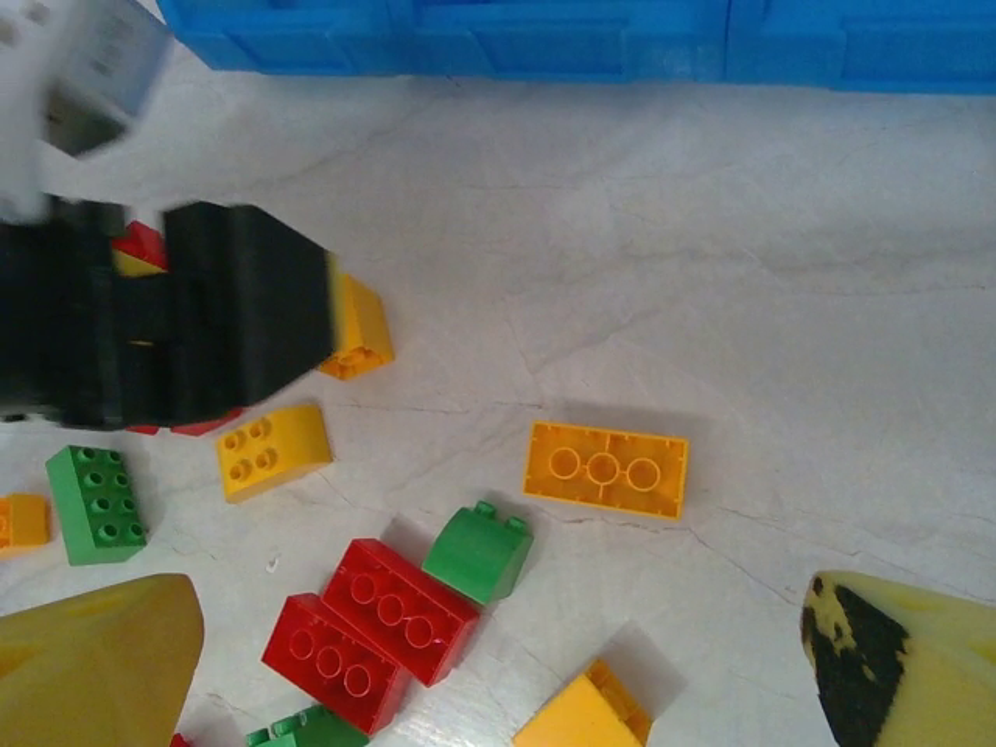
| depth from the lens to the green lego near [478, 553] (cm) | 24.8 |
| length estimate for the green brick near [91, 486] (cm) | 6.6 |
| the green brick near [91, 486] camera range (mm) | 329 |
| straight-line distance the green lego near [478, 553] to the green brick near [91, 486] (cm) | 22.7 |
